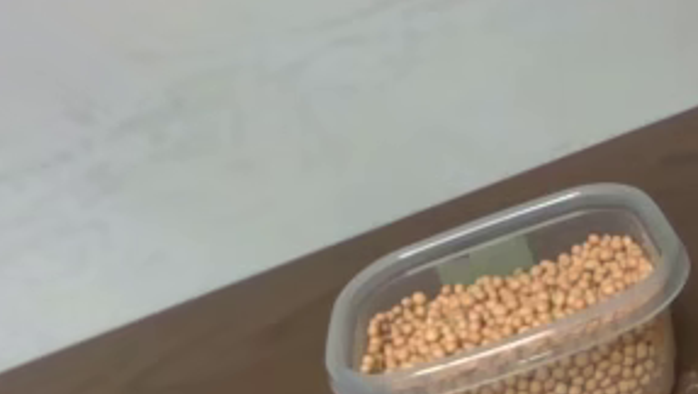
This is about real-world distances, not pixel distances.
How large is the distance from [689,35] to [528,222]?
286 mm

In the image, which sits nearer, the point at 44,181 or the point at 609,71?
the point at 609,71

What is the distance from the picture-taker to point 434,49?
0.59 m

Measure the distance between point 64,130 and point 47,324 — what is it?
0.540 feet

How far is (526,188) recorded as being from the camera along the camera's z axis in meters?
0.59

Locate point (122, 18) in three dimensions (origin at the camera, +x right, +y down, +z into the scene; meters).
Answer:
(-0.147, -0.118, 0.585)

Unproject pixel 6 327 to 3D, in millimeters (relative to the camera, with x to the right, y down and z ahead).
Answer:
(-265, 105, 674)

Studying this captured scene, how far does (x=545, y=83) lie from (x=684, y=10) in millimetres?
116

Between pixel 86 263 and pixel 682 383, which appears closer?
pixel 682 383

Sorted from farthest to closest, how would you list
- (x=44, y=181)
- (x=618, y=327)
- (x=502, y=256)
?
(x=44, y=181) > (x=502, y=256) > (x=618, y=327)

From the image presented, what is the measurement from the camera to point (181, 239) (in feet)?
2.11

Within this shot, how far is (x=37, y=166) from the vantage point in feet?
2.04

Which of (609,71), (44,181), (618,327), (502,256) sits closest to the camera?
(618,327)

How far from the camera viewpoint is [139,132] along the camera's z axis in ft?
2.01

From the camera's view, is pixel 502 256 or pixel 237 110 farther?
pixel 237 110

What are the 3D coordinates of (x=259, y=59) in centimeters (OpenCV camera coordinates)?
(-5.9, -9.5, 59.2)

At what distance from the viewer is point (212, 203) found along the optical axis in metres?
0.63

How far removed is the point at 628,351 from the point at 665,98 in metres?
0.35

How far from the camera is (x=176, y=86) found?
0.60 meters

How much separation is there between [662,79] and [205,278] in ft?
1.28

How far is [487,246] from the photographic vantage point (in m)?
0.39

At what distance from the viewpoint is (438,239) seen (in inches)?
15.79

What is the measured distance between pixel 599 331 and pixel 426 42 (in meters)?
0.34
